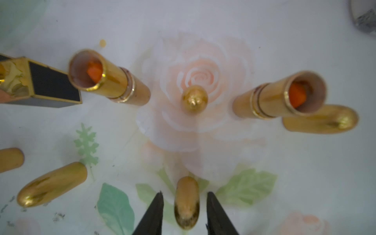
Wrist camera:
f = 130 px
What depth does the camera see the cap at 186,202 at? Roughly 86 mm.
